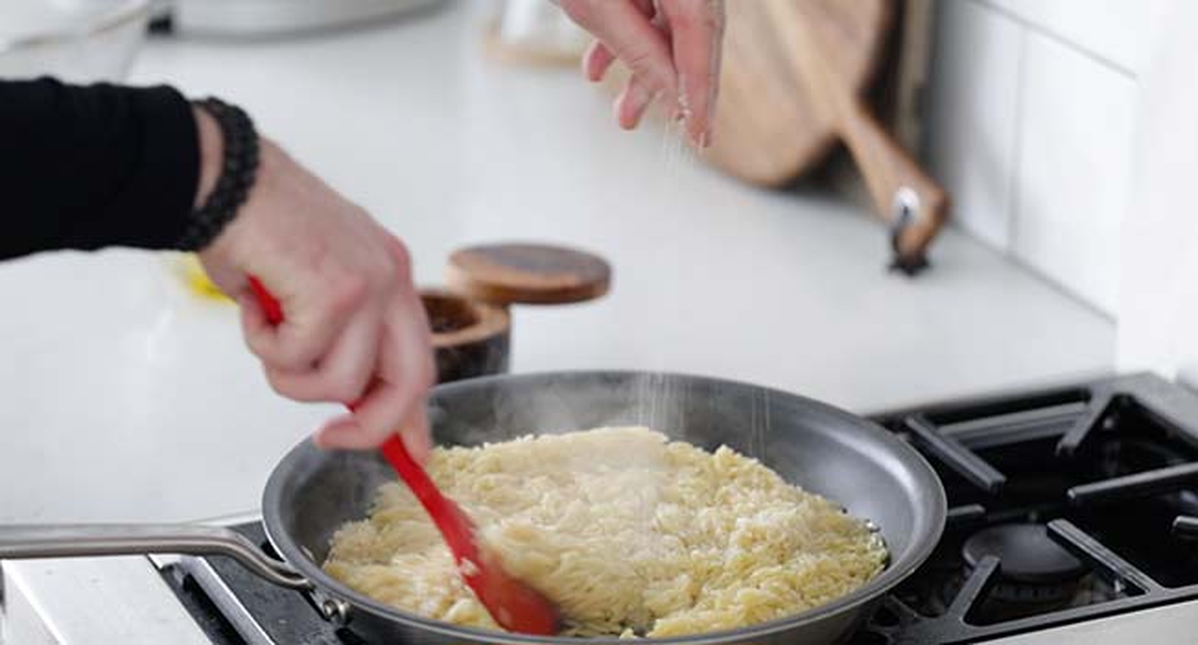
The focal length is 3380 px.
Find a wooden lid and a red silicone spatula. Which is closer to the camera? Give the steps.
Wooden lid: at (528, 273), depth ≈ 198.4 cm
Red silicone spatula: at (459, 535), depth ≈ 154.9 cm
Depths: 154.9 < 198.4
Closer: red silicone spatula
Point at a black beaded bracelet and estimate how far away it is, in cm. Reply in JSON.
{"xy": [229, 175], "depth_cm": 142.3}
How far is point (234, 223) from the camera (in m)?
1.42
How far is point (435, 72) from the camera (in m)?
2.54
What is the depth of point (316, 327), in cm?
142.4
